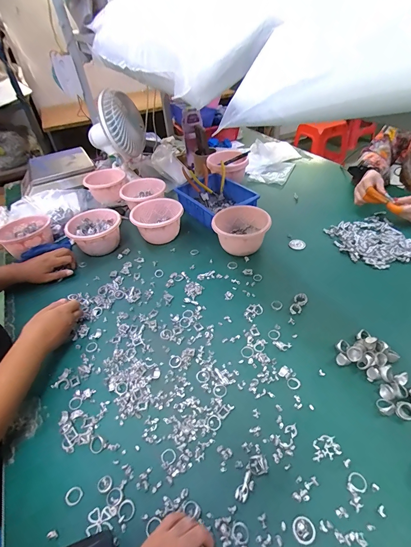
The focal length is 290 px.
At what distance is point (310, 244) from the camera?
78.6 cm

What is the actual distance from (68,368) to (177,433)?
24.9cm

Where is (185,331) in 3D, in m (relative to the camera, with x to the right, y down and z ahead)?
(-0.041, 0.121, 0.607)

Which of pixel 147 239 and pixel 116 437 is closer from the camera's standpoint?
pixel 116 437

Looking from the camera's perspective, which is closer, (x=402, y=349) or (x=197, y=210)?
(x=402, y=349)

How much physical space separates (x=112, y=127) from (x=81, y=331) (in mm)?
632

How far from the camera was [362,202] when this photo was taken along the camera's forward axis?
0.840 meters

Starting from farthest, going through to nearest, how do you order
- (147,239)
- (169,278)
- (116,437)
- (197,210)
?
(197,210) > (147,239) > (169,278) > (116,437)

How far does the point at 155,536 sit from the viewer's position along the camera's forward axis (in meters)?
0.333

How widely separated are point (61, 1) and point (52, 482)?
4.692 ft

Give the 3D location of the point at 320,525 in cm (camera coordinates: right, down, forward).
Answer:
(14.3, 31.5, 36.4)

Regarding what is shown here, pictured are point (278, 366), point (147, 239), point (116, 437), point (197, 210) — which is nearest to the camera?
point (116, 437)

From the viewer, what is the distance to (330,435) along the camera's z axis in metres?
0.437

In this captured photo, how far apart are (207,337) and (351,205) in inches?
25.80

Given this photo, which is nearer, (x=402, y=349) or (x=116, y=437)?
(x=116, y=437)

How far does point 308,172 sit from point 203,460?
1029 mm

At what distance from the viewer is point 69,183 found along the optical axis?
1038 millimetres

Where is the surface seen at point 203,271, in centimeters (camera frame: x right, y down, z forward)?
(-0.5, -0.5, 74.3)

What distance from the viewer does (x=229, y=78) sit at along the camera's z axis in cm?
28.0

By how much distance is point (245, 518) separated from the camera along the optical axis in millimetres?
375

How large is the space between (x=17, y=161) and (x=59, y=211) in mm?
1177

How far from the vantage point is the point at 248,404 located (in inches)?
19.04

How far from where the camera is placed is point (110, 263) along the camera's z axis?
2.605 ft
